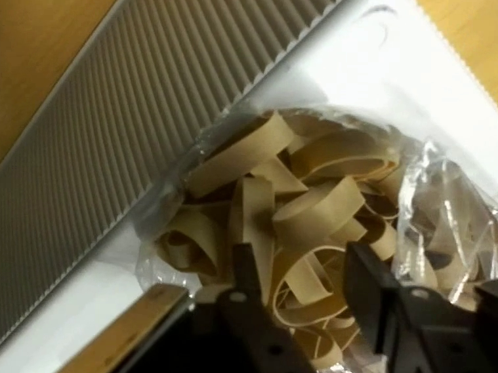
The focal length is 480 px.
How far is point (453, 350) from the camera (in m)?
0.097
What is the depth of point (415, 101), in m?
0.227
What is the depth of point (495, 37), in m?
0.419
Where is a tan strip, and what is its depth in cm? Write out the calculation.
Pixel: (266, 141)
Edge pixels: (189, 192), (287, 126)
Size in pixels = √((287 - 189)² + (192 - 126)²) = 118 px
Physical size ≈ 5.0 cm
Depth = focal length × physical size / size in pixels = 480 × 5.0 / 118 = 20.3 cm
